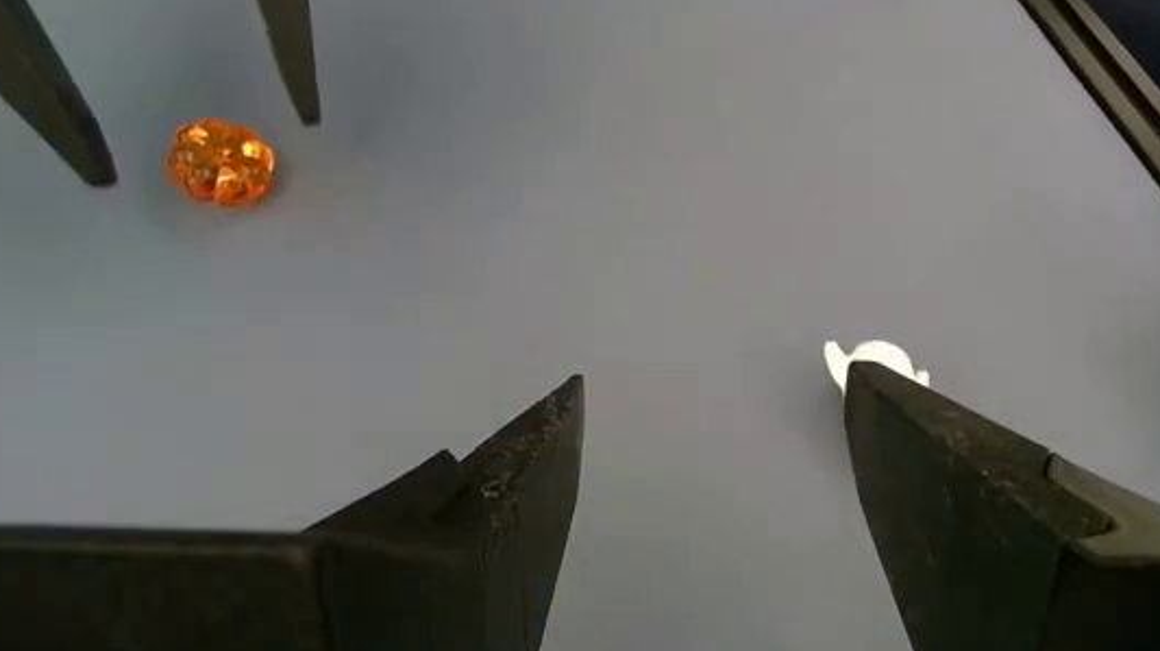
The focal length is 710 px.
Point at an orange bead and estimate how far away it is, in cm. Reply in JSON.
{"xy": [220, 164], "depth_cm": 17.1}
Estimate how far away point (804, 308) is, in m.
0.17
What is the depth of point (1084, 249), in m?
0.18
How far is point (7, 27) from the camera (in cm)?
13.6
